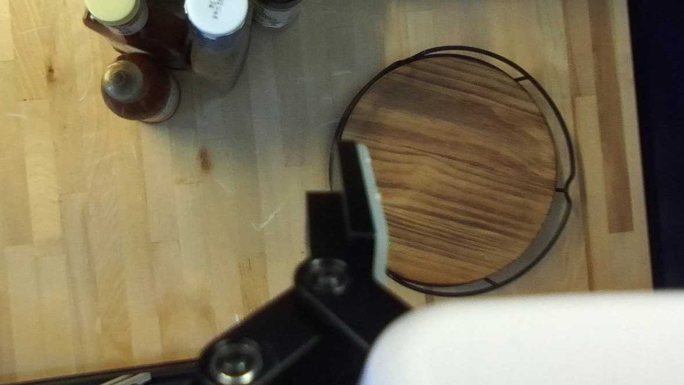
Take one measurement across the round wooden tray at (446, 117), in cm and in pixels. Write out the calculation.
Real span ~ 24.7 cm
Edge pixels: (416, 56), (503, 283)
Span in pixels = sqrt((503 - 416)**2 + (283 - 56)**2) = 243 px
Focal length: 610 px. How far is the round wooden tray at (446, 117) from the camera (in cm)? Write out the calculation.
Depth = focal length * real span / span in pixels = 610 * 24.7 / 243 = 62.0 cm
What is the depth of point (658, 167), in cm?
84.3
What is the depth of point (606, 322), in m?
0.076
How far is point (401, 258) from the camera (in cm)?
60.3
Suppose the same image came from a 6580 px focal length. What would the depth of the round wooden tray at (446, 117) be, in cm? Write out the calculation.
Depth = focal length * real span / span in pixels = 6580 * 24.7 / 243 = 668.8 cm
